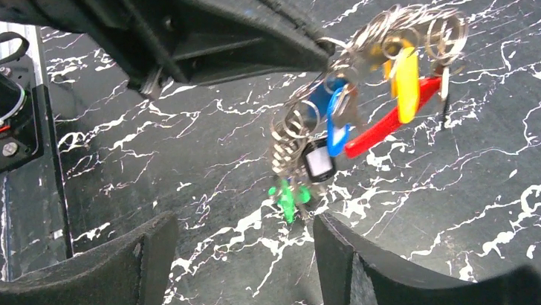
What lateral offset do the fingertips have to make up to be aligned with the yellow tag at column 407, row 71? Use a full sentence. Relative to the jaws, the side-to-side position of the yellow tag at column 407, row 71 is 8.1 cm to the right.
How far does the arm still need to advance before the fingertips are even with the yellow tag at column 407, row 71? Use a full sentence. The yellow tag at column 407, row 71 lies ahead of the gripper tips, along the gripper axis, by 6.0 cm.
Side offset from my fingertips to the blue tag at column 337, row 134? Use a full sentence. Measured sideways from the fingers, the position of the blue tag at column 337, row 134 is 5.3 cm to the right.
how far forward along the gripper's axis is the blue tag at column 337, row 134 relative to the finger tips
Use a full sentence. The approach-axis offset between the TCP and the blue tag at column 337, row 134 is 5.7 cm.
